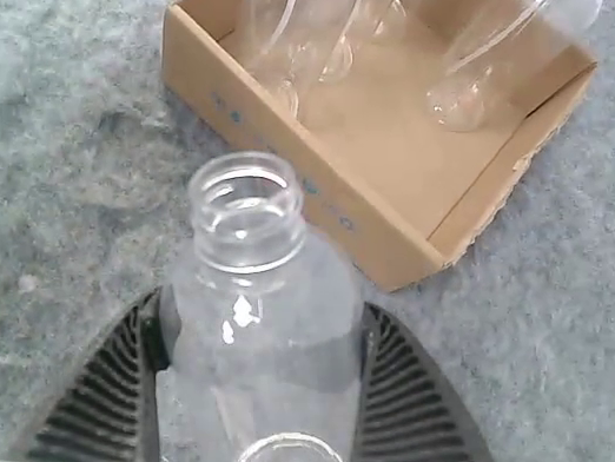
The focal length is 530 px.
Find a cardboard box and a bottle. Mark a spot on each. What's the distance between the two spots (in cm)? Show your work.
Cardboard box: pixel (404, 191), depth ≈ 27.4 cm
Bottle: pixel (260, 305), depth ≈ 11.5 cm
Gap in the image plane ≈ 8.0 cm
Depth gap = 27.4 - 11.5 = 15.9 cm
Straight-line distance = sqrt(gap in the image plane^2 + depth gap^2) = sqrt(8.0^2 + 15.9^2) = 17.8 cm
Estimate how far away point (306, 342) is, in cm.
11.5
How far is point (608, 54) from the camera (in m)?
0.335
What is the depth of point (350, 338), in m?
0.119
